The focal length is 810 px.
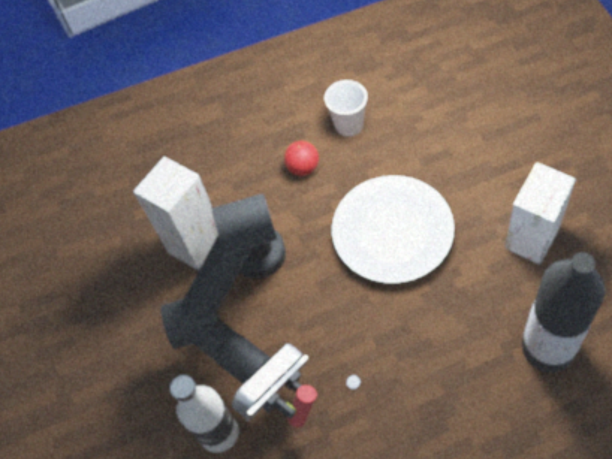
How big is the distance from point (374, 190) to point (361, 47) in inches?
13.89

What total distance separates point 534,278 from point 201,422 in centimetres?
59.5

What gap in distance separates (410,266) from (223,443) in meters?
0.41

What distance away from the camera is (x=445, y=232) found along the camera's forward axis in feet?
4.54

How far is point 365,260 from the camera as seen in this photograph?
54.54 inches

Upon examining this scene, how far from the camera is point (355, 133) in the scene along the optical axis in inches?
59.92

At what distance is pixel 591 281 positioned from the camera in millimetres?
1032

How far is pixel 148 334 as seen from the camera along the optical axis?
137.9 centimetres

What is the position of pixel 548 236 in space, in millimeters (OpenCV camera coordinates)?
(390, 13, 1265)

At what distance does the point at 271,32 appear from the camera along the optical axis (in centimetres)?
280.7

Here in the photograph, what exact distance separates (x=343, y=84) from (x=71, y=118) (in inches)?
21.10

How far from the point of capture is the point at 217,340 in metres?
1.23

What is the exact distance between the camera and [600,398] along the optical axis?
123.2cm

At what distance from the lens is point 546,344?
3.835ft

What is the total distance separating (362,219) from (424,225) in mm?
110

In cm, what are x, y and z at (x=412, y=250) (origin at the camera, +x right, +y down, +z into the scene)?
(18.4, 3.7, 139.1)

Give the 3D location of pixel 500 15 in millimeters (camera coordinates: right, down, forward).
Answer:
(402, -445, 1631)
